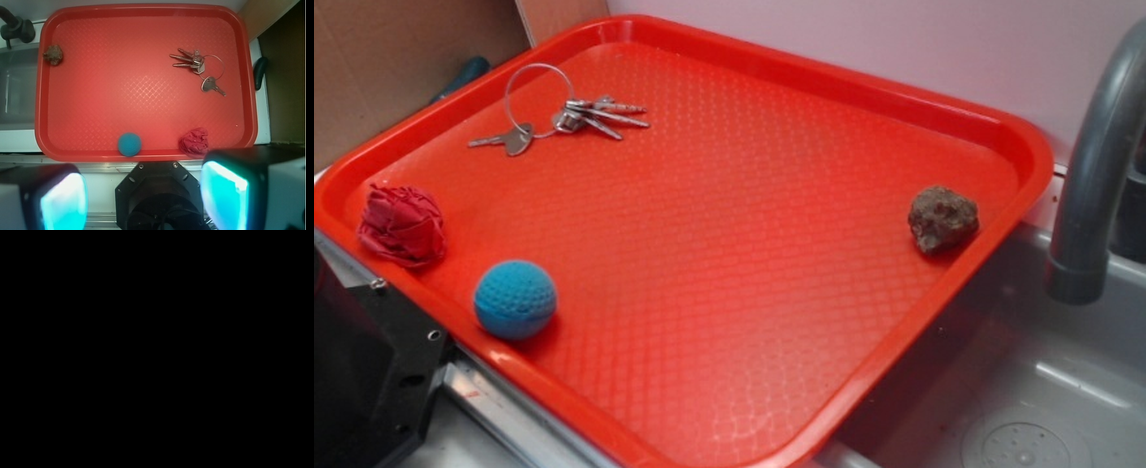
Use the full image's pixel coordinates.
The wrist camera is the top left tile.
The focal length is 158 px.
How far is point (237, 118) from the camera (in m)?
0.303
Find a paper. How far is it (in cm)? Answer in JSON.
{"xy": [194, 141], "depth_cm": 27.7}
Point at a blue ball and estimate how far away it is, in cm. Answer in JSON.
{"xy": [129, 144], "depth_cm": 27.0}
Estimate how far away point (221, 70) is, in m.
0.311
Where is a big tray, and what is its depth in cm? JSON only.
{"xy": [143, 81], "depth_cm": 30.9}
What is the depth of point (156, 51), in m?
0.314
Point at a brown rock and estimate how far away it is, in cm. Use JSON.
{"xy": [53, 55], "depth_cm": 29.7}
